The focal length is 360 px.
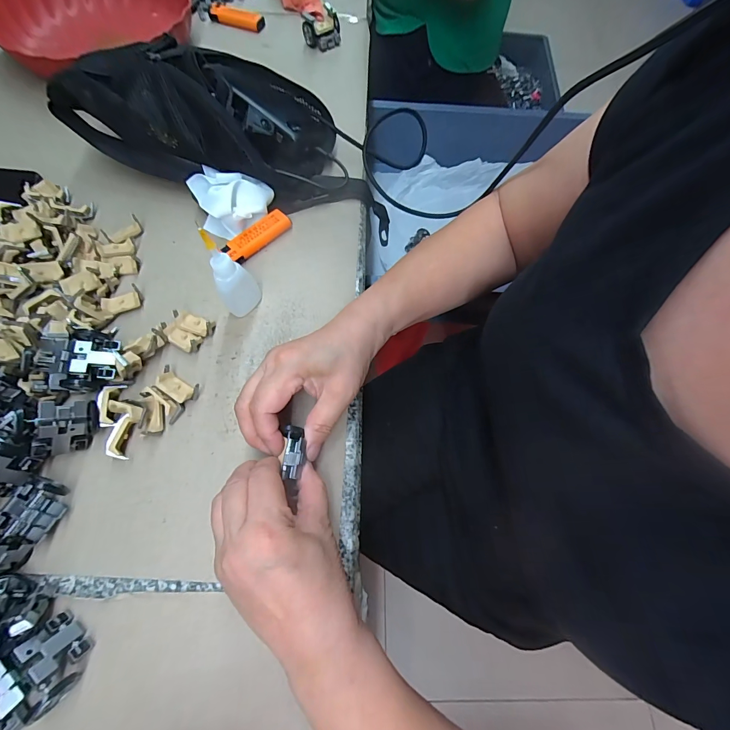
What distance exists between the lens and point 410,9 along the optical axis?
2.203 ft

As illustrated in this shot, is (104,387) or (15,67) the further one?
(15,67)

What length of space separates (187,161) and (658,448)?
452 millimetres

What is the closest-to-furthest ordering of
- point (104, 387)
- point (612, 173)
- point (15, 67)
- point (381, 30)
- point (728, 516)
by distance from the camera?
point (728, 516) → point (612, 173) → point (104, 387) → point (15, 67) → point (381, 30)

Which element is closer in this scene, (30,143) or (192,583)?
(192,583)

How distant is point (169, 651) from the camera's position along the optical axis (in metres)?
0.240

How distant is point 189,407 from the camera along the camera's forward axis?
30.6 cm

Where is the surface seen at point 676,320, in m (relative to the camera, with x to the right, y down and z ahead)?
(0.133, -0.019, 0.154)

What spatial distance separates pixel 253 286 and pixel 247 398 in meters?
0.122

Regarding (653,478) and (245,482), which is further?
(245,482)

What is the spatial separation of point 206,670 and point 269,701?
4.6 cm

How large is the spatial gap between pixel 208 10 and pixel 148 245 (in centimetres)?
43.8

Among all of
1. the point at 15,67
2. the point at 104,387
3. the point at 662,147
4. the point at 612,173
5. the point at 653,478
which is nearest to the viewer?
the point at 653,478

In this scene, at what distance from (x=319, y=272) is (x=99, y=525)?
28.1 centimetres

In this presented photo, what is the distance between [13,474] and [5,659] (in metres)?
0.116

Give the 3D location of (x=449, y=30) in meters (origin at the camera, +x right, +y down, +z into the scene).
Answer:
(0.160, -0.634, 0.683)

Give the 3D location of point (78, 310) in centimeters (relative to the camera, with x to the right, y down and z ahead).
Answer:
(-25.2, -4.8, 31.7)

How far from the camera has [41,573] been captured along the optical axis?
0.258 m

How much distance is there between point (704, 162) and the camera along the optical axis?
5.82 inches

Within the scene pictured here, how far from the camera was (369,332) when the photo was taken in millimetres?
280

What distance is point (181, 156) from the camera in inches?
14.60

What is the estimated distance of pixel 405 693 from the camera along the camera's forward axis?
0.630 ft

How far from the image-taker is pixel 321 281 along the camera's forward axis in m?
0.362
